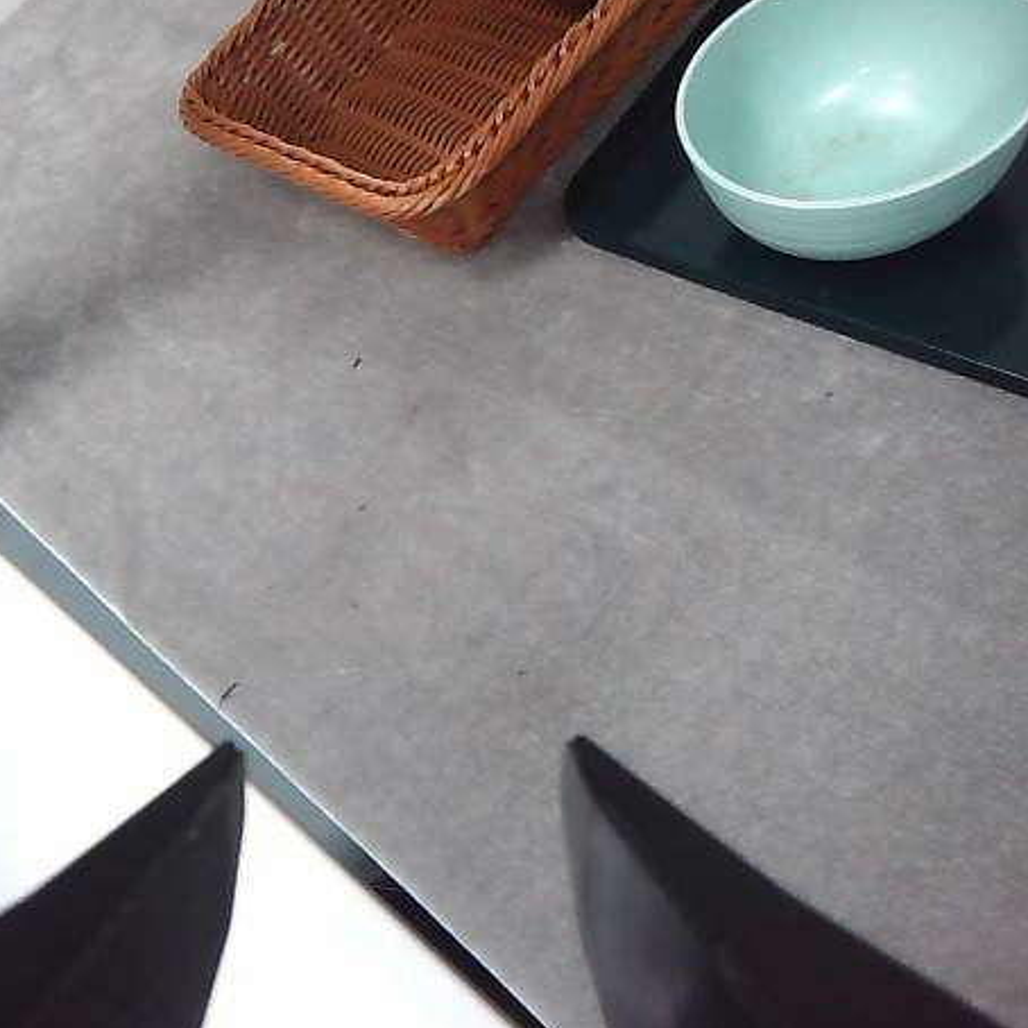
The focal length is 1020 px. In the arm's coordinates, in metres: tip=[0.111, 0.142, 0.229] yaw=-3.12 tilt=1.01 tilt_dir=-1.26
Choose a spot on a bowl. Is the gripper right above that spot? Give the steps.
Bowl: at (850, 118)
Where the gripper would land: (707, 1016)
Offset right in the image ≈ 0.108 m
Offset up in the image ≈ 0.314 m
Image right, in the arm's axes = (cos(yaw), sin(yaw)) = (cos(-3.12), sin(-3.12)) = (-1.000, -0.022)
Image up, in the arm's axes = (-sin(yaw), cos(yaw)) = (0.022, -1.000)
Move = offset right × image right + offset up × image up = 0.108 × (-1.000, -0.022) + 0.314 × (0.022, -1.000) = (-0.101, -0.316) m
Target = tip + move = (0.111, 0.142) + (-0.101, -0.316) = (0.010, -0.174) m
Length of the move = √((-0.101)² + (-0.316)²) = 0.332 m
Lined up (within 0.02 m)? 0.332 ≥ 0.02, so no
